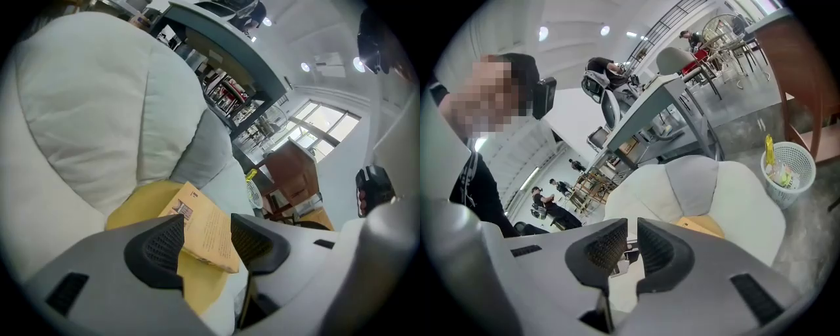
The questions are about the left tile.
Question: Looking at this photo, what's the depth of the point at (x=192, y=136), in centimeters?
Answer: 30.2 cm.

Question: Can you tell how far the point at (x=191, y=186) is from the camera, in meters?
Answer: 0.290 m.

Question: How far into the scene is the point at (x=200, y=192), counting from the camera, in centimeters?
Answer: 29.7 cm.

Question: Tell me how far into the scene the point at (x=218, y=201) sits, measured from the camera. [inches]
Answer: 15.5 in.

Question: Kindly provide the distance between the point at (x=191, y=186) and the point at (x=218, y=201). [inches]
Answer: 6.4 in.

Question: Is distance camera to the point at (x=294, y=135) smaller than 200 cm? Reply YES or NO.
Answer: NO.

